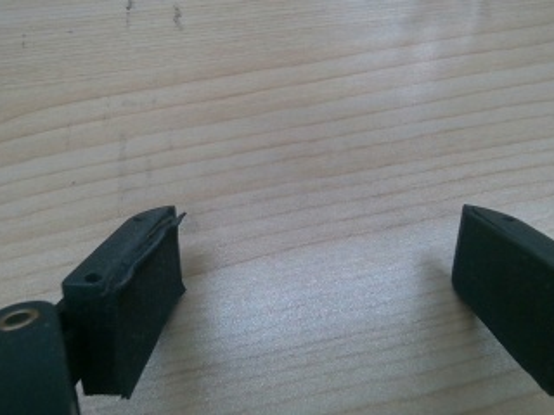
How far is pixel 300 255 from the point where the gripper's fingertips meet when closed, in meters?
0.007

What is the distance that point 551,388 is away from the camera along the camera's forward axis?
67mm

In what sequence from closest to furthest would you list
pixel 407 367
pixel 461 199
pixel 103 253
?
pixel 103 253, pixel 407 367, pixel 461 199

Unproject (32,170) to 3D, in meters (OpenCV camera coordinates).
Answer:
(-0.085, -0.013, 0.129)

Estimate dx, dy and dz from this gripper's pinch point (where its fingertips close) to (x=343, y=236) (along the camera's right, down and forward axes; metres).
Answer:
(0.011, 0.001, 0.003)

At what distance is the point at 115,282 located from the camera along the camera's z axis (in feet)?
0.209

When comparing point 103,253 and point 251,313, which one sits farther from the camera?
point 251,313

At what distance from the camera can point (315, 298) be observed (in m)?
0.108

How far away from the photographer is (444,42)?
15.4 cm

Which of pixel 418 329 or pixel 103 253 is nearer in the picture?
pixel 103 253

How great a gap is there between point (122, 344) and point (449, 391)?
0.268 ft

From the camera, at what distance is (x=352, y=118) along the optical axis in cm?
13.7

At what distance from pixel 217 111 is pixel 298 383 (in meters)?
0.096

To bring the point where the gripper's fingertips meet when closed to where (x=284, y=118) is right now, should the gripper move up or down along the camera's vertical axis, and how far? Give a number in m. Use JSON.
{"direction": "up", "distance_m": 0.040}

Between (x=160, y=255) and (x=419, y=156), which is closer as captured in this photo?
(x=160, y=255)

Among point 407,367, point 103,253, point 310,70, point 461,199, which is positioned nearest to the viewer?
point 103,253

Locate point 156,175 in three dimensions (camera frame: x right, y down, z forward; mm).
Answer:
(-41, -11, 127)

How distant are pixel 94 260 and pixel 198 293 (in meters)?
0.045

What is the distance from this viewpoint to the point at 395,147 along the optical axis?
0.430 ft

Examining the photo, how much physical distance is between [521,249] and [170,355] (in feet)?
0.287

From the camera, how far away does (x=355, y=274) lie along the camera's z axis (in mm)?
111

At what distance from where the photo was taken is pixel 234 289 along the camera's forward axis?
4.32 inches

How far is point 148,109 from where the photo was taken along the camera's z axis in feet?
0.461

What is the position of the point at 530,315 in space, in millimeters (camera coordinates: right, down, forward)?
(48, 20, 70)

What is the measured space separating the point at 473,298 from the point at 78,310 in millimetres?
84

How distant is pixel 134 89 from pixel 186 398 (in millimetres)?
112

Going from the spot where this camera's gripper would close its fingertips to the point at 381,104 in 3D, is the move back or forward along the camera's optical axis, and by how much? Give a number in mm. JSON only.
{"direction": "forward", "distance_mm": 26}
